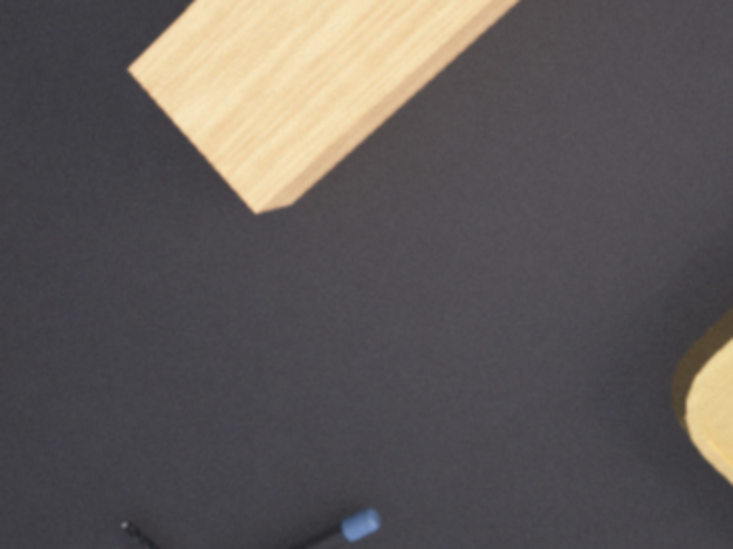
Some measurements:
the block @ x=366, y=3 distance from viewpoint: 0.227 m
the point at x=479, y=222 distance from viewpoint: 0.275 m
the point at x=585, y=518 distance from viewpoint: 0.286 m
